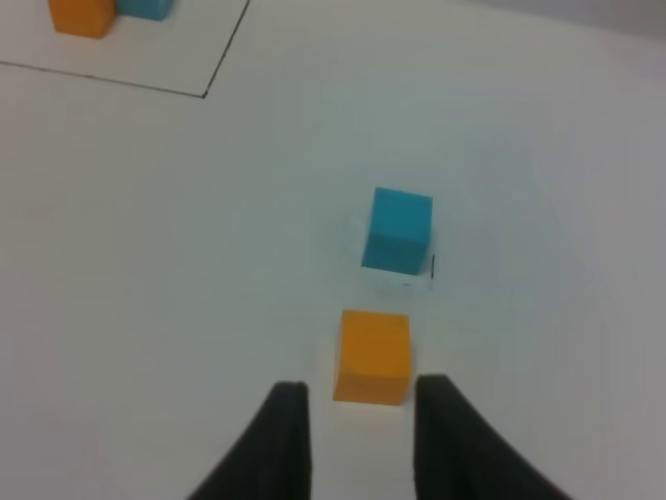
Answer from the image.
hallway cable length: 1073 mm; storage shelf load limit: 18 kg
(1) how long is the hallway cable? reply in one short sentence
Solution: the hallway cable is 1073 mm long.
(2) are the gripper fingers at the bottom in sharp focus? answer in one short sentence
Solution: no, the gripper fingers look blurry.
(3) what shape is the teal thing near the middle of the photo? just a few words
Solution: a cube-like block
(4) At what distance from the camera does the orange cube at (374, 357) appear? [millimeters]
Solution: Roughly 350 millimetres.
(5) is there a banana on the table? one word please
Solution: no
